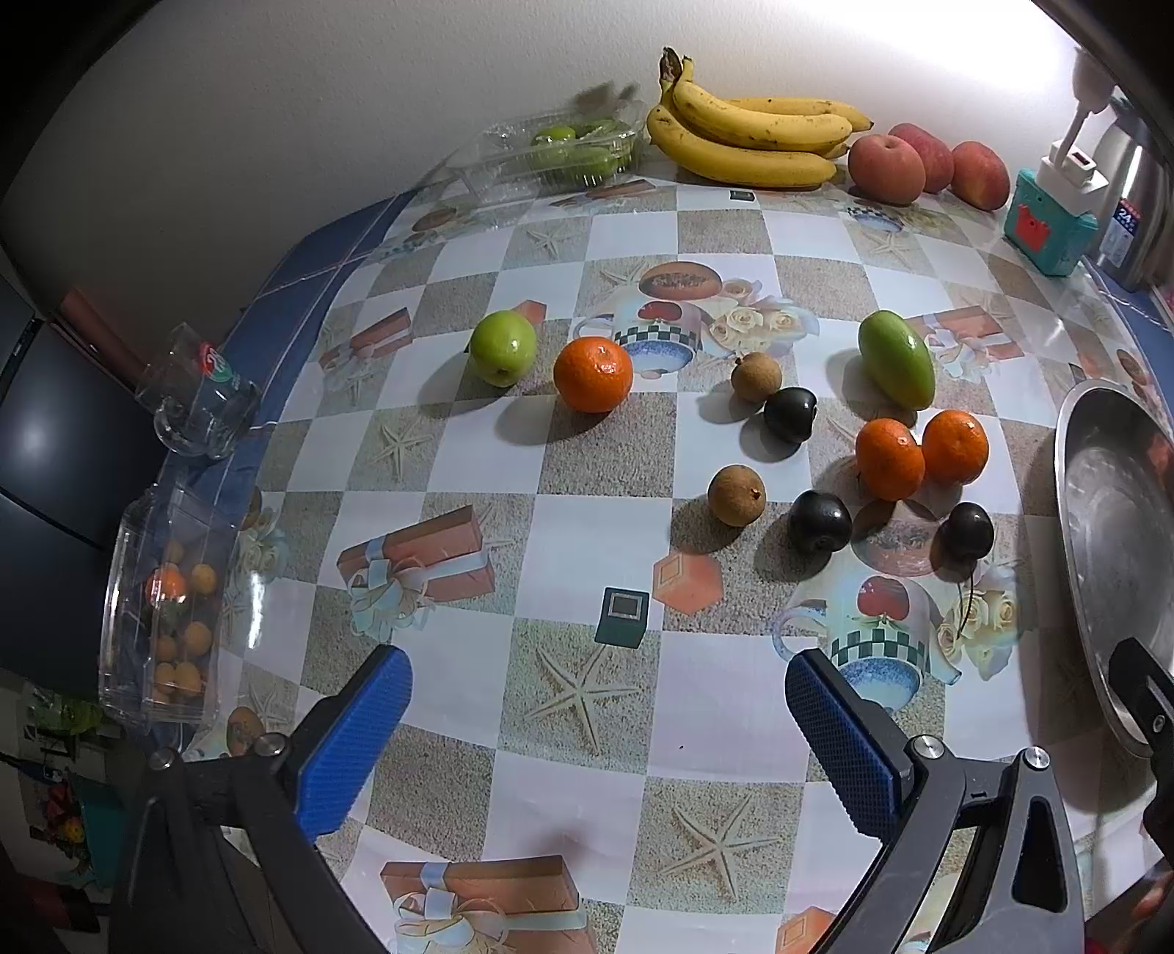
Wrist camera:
Q: To move the green apple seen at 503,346 onto the spot of the small brown round fruit seen at 735,488 by the shortest path, which way does it go in the image, right or left?
A: right
Q: If the small brown round fruit seen at 735,488 tows the green apple behind it, which way is the pair heading in the image, left or right?
A: right
